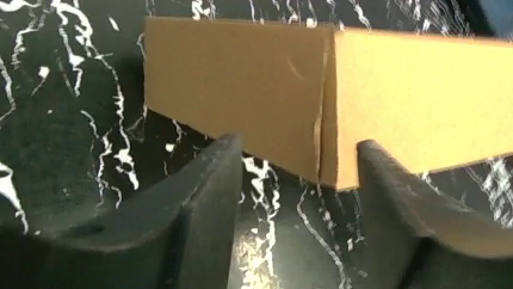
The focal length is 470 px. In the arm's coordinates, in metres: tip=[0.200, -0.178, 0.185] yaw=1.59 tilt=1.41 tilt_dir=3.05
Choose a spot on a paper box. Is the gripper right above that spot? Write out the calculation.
Paper box: pixel (303, 92)
Spot straight below the gripper: (129, 235)
Offset right in the picture ≈ 0.010 m
Offset up in the picture ≈ 0.029 m
Picture right, in the arm's axes = (cos(yaw), sin(yaw)) = (cos(1.59), sin(1.59)) = (-0.019, 1.000)
Picture up, in the arm's axes = (-sin(yaw), cos(yaw)) = (-1.000, -0.019)
Move = offset right · picture right + offset up · picture up = 0.010 · (-0.019, 1.000) + 0.029 · (-1.000, -0.019) = (-0.029, 0.009) m
New position = tip + move = (0.200, -0.178) + (-0.029, 0.009) = (0.171, -0.169) m
Distance to move = √((-0.029)² + 0.009²) = 0.030 m
Lined up (within 0.02 m)? 0.030 ≥ 0.02, so no
